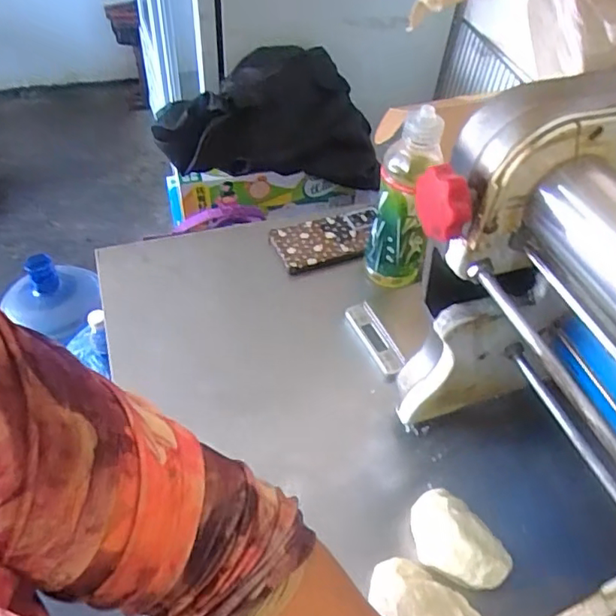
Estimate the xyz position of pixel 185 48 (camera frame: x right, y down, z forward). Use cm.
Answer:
(-31.5, -66.6, 144.8)

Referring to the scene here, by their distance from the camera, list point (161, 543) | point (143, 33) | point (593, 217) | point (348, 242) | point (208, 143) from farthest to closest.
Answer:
point (143, 33) → point (208, 143) → point (348, 242) → point (593, 217) → point (161, 543)

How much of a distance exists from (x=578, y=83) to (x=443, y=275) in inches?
6.33

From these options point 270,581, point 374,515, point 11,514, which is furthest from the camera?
point 374,515

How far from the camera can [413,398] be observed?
54.9 cm

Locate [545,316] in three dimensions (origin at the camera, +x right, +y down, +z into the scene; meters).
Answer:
(0.206, 0.007, 0.489)

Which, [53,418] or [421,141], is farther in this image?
[421,141]

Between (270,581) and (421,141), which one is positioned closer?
(270,581)

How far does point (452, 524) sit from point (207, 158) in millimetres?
748

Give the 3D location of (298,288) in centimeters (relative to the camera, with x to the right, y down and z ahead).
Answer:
(-1.2, -2.5, 73.2)

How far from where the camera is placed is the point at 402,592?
45.6cm

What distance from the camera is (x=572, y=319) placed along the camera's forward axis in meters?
0.486

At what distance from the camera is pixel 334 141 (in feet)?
3.538

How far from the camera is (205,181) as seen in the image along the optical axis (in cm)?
103.3

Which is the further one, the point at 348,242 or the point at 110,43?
the point at 110,43

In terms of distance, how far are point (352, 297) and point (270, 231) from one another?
151 millimetres

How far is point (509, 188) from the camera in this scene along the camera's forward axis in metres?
0.339

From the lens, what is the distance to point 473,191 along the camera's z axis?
356mm

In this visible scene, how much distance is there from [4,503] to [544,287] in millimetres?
407

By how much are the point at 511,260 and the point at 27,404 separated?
32.6 cm

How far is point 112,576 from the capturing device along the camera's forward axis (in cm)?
26.2

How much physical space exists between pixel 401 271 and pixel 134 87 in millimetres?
2014

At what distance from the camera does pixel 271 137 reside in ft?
3.352
